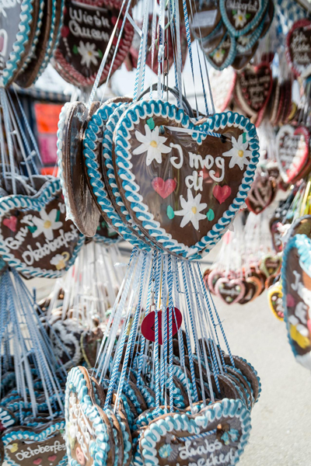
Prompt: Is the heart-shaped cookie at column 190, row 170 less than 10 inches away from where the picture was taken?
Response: No

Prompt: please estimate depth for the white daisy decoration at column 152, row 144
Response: 24.6 inches

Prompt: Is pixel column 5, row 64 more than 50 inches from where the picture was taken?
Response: No

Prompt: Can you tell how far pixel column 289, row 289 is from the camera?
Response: 26.8 inches

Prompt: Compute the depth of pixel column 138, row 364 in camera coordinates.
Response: 28.9 inches

